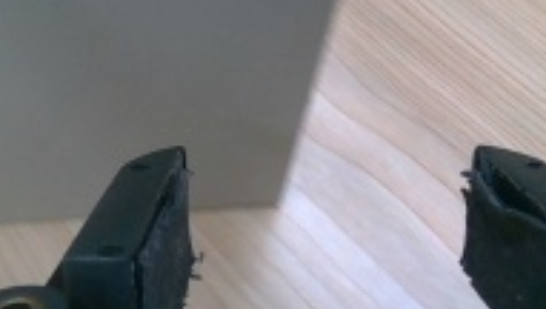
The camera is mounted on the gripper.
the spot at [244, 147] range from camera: 5.8 inches
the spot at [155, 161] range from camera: 3.7 inches
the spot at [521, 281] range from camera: 3.3 inches
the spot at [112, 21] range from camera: 4.4 inches
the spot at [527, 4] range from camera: 8.8 inches
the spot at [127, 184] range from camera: 3.4 inches
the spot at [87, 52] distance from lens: 4.6 inches
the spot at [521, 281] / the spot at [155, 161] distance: 2.2 inches
